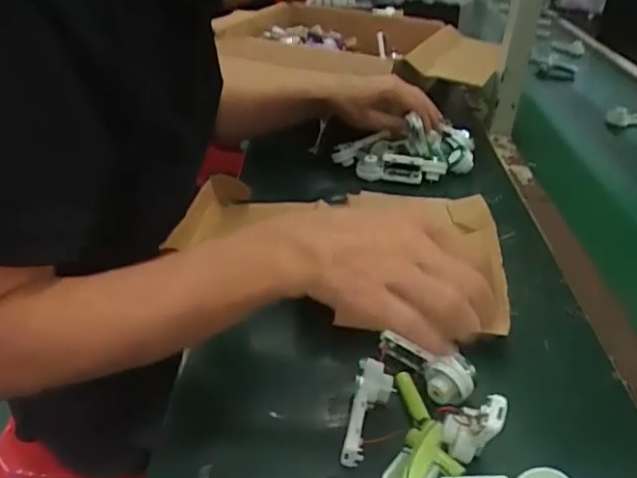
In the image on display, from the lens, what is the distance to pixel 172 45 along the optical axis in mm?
595

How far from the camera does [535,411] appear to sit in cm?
51.7

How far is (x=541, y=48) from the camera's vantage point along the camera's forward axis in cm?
160.0

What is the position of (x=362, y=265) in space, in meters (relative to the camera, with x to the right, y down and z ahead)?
(0.028, 0.017, 0.359)

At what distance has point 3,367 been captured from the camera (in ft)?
1.299

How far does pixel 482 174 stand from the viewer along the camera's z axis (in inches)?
34.06

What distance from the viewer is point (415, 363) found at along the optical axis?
1.674ft

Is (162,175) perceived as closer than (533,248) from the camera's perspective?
Yes

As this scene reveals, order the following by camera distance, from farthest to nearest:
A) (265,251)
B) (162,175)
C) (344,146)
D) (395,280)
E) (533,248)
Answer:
(344,146) > (533,248) > (162,175) > (265,251) > (395,280)

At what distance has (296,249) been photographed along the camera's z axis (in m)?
0.389

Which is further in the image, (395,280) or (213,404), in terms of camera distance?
(213,404)

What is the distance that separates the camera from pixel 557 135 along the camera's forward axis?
0.900m

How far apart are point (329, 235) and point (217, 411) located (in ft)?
0.643

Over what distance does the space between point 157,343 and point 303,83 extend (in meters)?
0.705

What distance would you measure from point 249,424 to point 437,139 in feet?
1.908

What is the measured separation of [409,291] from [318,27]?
1055 millimetres

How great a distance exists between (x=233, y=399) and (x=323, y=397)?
0.253 feet

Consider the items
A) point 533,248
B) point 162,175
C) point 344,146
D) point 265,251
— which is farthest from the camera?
point 344,146

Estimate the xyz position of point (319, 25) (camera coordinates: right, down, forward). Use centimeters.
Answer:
(0.3, -47.7, 127.1)

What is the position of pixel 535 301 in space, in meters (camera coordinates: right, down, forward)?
(0.227, 0.065, 0.586)

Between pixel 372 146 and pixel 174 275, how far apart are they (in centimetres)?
52.8

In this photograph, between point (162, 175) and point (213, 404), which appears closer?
point (213, 404)

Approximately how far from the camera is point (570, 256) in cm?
68.7
